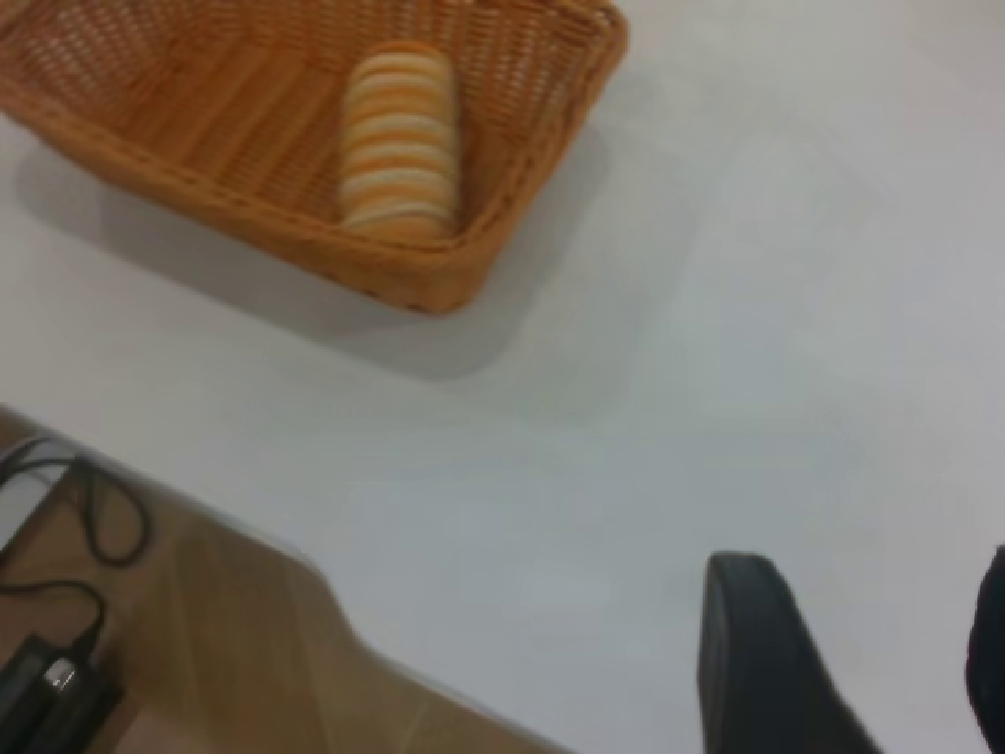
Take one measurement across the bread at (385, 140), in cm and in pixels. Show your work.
Physical size: about 6.1 cm
Edges: (342, 139), (459, 142)
Apparent size = sqrt((459 - 342)^2 + (142 - 139)^2) = 117 px
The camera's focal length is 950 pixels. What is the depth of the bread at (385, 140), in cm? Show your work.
Depth = focal length * physical size / apparent size = 950 * 6.1 / 117 = 49.5 cm
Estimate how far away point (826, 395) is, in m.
0.48
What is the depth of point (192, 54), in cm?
57.2
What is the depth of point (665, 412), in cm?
47.4
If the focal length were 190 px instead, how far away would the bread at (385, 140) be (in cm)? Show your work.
Depth = focal length * physical size / apparent size = 190 * 6.1 / 117 = 9.9 cm
